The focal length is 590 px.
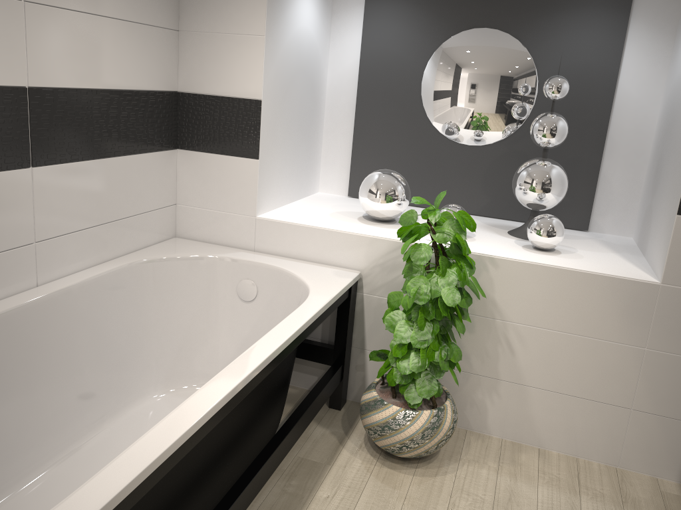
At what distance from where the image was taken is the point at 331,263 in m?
2.79

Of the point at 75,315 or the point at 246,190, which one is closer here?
the point at 75,315

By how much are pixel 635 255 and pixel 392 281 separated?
114cm

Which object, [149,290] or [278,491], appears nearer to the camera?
[278,491]

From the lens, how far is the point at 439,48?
3201mm

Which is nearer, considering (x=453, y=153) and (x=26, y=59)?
(x=26, y=59)

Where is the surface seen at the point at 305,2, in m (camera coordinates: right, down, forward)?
(-0.18, -1.19, 3.02)

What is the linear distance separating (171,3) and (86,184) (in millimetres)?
953

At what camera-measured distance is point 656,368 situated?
2.41m

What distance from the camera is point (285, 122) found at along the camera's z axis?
3016mm

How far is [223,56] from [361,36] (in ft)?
3.13

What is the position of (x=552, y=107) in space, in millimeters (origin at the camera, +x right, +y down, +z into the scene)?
(1008, -607, 2797)

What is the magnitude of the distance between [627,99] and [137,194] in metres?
2.45

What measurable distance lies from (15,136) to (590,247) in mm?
2478

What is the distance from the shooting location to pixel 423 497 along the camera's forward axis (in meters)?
2.26

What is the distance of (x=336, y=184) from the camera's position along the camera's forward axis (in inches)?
142

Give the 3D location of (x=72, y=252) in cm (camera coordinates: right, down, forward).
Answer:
(-107, 7, 236)

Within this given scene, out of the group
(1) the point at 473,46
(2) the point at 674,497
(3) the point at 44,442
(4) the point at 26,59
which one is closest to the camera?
(4) the point at 26,59

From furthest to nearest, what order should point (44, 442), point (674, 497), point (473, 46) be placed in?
point (473, 46) → point (674, 497) → point (44, 442)

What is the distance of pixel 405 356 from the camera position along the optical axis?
2.35 m

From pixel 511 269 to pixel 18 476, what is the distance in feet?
6.67

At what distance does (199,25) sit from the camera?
108 inches

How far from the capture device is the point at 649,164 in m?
2.98
